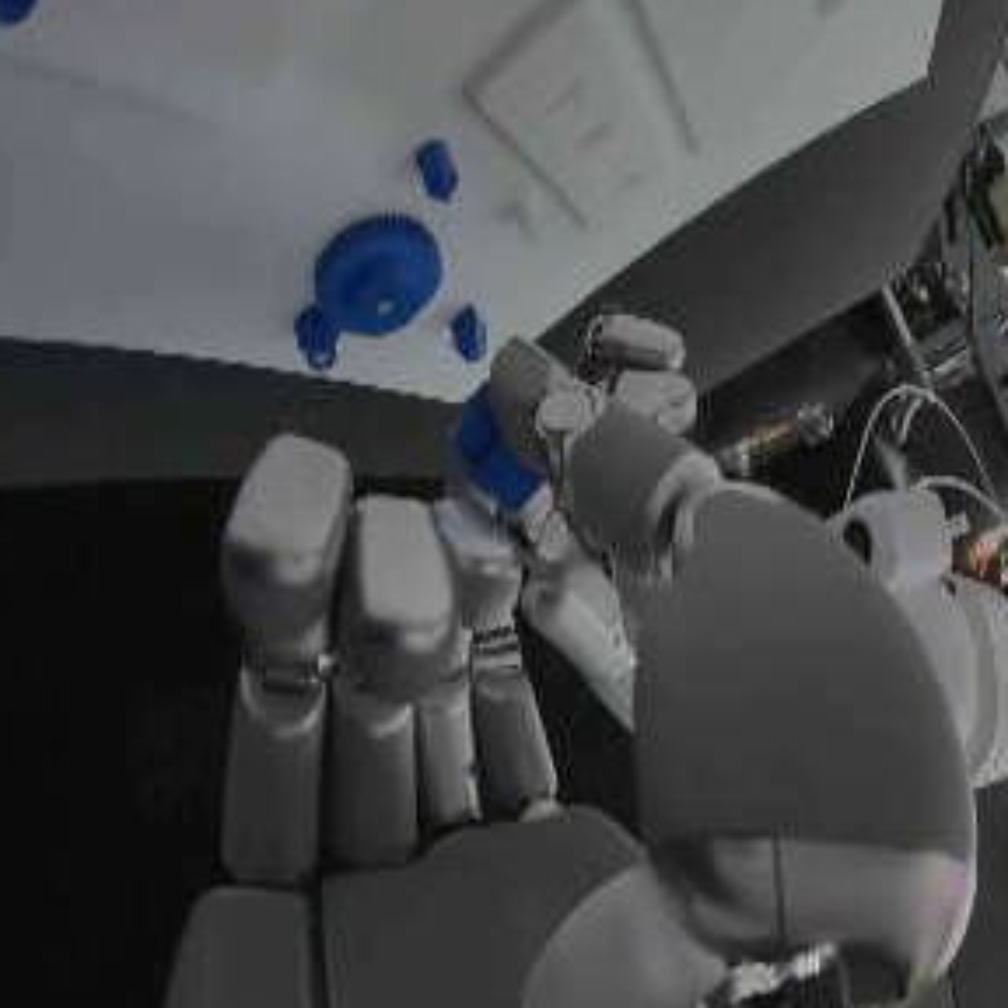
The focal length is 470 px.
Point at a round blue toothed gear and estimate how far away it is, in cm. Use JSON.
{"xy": [379, 271], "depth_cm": 18.6}
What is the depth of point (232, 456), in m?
0.287
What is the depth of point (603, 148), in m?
0.188
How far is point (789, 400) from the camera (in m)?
1.390
